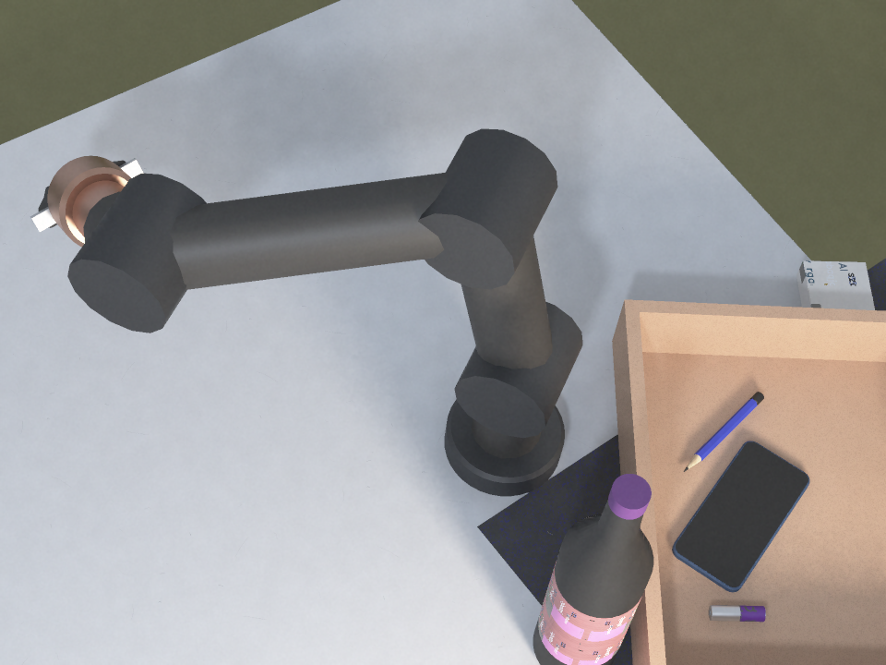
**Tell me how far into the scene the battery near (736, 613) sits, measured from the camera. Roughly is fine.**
approx. 1.5 m

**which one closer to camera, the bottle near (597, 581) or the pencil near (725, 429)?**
the bottle

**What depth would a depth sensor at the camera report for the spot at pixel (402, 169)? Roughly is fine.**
approx. 1.7 m

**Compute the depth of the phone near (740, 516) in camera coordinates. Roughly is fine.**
approx. 1.5 m

